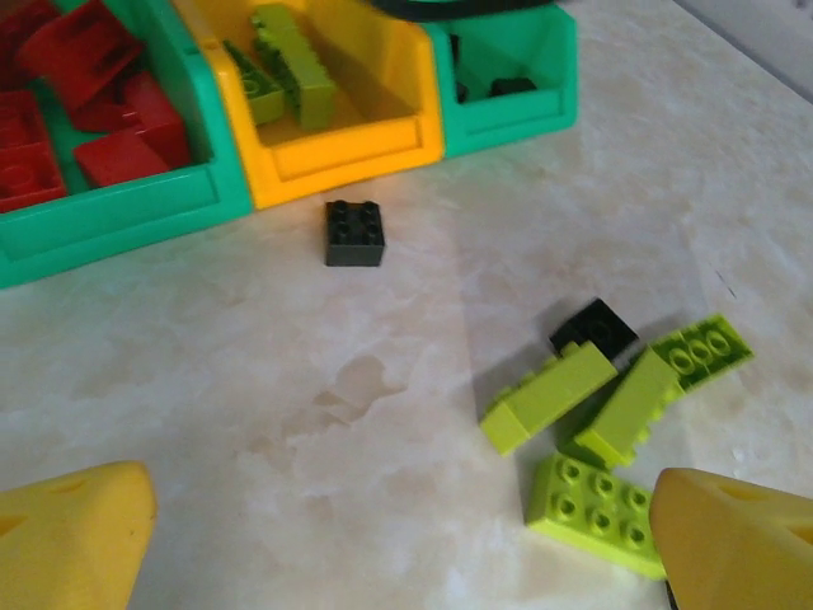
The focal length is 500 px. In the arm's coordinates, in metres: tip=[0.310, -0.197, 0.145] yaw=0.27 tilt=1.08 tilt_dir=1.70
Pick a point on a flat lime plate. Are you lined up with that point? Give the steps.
Flat lime plate: pixel (595, 507)
Going straight down, the gripper lands at: (322, 577)
Offset right in the image ≈ 0.114 m
Offset up in the image ≈ 0.028 m
Image right, in the arm's axes = (cos(yaw), sin(yaw)) = (cos(0.27), sin(0.27)) = (0.964, 0.267)
Image up, in the arm's axes = (-sin(yaw), cos(yaw)) = (-0.267, 0.964)
Move = offset right · image right + offset up · image up = 0.114 · (0.964, 0.267) + 0.028 · (-0.267, 0.964) = (0.102, 0.057) m
New position = tip + move = (0.310, -0.197) + (0.102, 0.057) = (0.412, -0.140) m
Length of the move = √(0.102² + 0.057²) = 0.117 m
Lined up (within 0.02 m)? 0.117 ≥ 0.02, so no
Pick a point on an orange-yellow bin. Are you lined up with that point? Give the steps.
Orange-yellow bin: pixel (343, 150)
Going straight down, the gripper lands at: (322, 577)
Offset right in the image ≈ -0.012 m (measured in the arm's xy plane; from this camera angle, the point appears right of the landing spot)
Offset up in the image ≈ 0.200 m
Image right, in the arm's axes = (cos(yaw), sin(yaw)) = (cos(0.27), sin(0.27)) = (0.964, 0.267)
Image up, in the arm's axes = (-sin(yaw), cos(yaw)) = (-0.267, 0.964)
Move = offset right · image right + offset up · image up = -0.012 · (0.964, 0.267) + 0.200 · (-0.267, 0.964) = (-0.065, 0.190) m
New position = tip + move = (0.310, -0.197) + (-0.065, 0.190) = (0.245, -0.007) m
Length of the move = √((-0.065)² + 0.190²) = 0.201 m
Lined up (within 0.02 m)? 0.201 ≥ 0.02, so no
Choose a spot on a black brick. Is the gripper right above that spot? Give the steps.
Black brick: pixel (355, 233)
Going straight down, the gripper lands at: (322, 577)
Offset right in the image ≈ 0.001 m
Offset up in the image ≈ 0.164 m
Image right, in the arm's axes = (cos(yaw), sin(yaw)) = (cos(0.27), sin(0.27)) = (0.964, 0.267)
Image up, in the arm's axes = (-sin(yaw), cos(yaw)) = (-0.267, 0.964)
Move = offset right · image right + offset up · image up = 0.001 · (0.964, 0.267) + 0.164 · (-0.267, 0.964) = (-0.043, 0.158) m
New position = tip + move = (0.310, -0.197) + (-0.043, 0.158) = (0.267, -0.039) m
Length of the move = √((-0.043)² + 0.158²) = 0.164 m
Lined up (within 0.02 m)? 0.164 ≥ 0.02, so no
